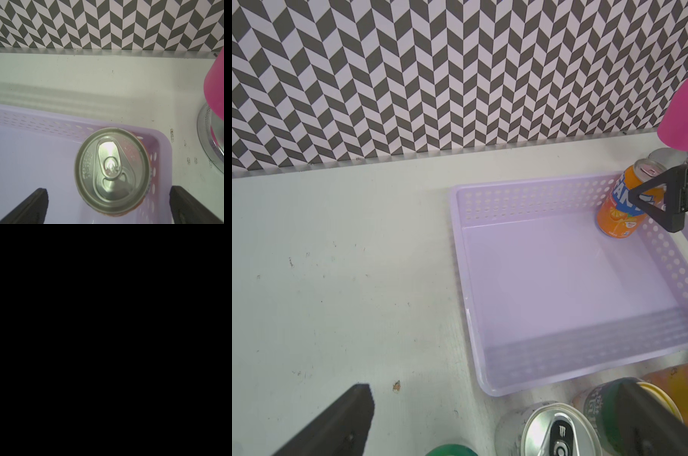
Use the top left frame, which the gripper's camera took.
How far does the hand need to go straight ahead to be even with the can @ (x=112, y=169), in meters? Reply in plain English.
Roughly 0.006 m ahead of the tips.
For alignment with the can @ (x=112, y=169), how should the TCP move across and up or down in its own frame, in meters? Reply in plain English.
Shift 0.004 m right and 0.016 m up.
